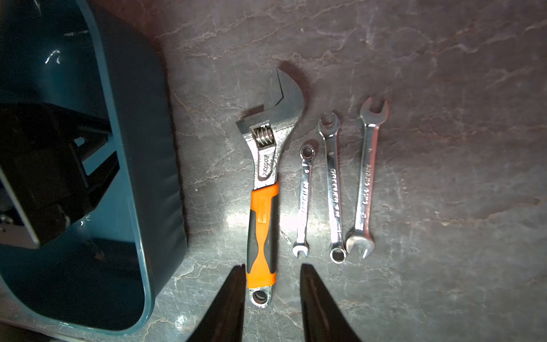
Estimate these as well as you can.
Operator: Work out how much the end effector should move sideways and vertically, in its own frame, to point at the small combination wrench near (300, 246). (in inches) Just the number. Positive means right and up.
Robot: [+1, -2]
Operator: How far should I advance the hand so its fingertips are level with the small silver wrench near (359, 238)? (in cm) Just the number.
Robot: 6
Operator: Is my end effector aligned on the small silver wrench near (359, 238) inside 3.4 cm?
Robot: No
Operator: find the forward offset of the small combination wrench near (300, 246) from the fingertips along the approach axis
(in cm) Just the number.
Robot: 7
